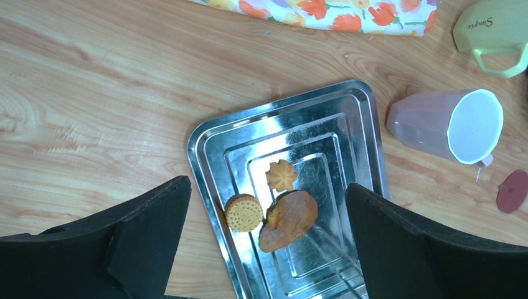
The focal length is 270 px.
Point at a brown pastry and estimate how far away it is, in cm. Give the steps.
Position in the image: (292, 216)
Opposite edges: (259, 240), (314, 199)
Span in pixels = √((314 − 259)² + (240 − 199)²) = 69 px
True span ≈ 9.3 cm
Depth = focal length × true span / span in pixels = 270 × 9.3 / 69 = 36.4 cm
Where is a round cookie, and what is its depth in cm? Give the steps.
Position in the image: (245, 214)
Opposite edges: (225, 213), (263, 213)
Span in pixels = 263 − 225 = 38 px
True span ≈ 4.8 cm
Depth = focal length × true span / span in pixels = 270 × 4.8 / 38 = 34.1 cm
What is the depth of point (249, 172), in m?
0.346
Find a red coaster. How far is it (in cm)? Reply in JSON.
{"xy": [512, 193], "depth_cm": 50.5}
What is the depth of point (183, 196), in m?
0.137
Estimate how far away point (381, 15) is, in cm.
34.0
